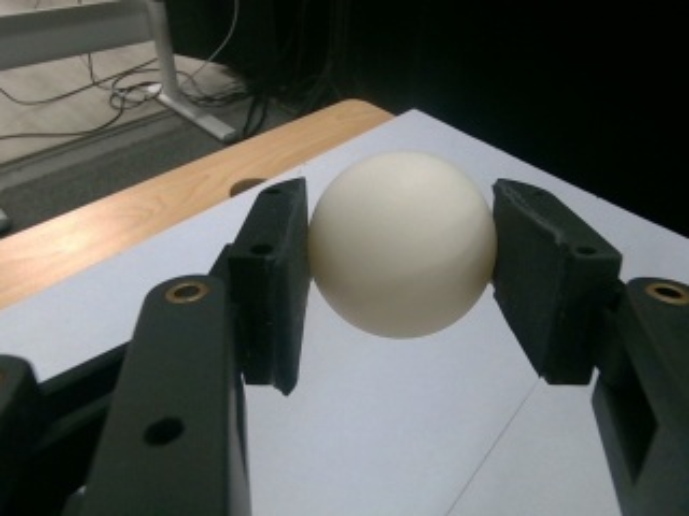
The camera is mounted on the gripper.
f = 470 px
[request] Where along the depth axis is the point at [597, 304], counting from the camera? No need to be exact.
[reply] Somewhere near 0.08m.
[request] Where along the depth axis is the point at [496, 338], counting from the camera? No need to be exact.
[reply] Somewhere near 0.34m.
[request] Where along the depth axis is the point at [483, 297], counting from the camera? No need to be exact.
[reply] Somewhere near 0.37m.
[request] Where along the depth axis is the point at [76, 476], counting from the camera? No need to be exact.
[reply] Somewhere near 0.07m.
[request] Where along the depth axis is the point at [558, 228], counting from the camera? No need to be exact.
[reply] Somewhere near 0.08m.
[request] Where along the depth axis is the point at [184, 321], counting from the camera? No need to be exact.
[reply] Somewhere near 0.07m.
